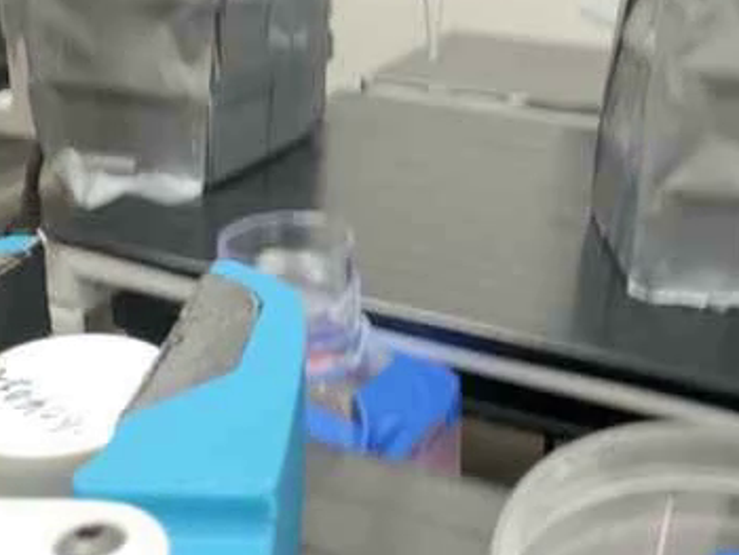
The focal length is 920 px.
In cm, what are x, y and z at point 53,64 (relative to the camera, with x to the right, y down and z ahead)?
(-12.4, -8.4, 36.1)

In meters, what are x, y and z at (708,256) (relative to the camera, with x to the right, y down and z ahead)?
(0.103, -0.007, 0.279)

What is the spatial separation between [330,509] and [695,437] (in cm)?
6.9

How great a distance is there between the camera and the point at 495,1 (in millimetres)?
1127

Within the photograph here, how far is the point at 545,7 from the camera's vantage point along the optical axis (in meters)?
1.105

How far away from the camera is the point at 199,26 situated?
330 millimetres

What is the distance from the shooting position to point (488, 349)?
0.261 metres

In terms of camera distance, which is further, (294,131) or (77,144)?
(294,131)

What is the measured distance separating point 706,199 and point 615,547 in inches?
6.17

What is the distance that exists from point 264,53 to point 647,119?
6.40 inches

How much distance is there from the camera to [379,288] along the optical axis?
284 millimetres

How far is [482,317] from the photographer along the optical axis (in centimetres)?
26.8

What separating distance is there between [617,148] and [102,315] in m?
0.186

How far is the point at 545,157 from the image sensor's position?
1.375ft

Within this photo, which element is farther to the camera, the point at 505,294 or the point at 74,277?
the point at 74,277

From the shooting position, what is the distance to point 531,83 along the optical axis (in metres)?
0.567

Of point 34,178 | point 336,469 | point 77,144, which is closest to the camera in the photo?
point 336,469
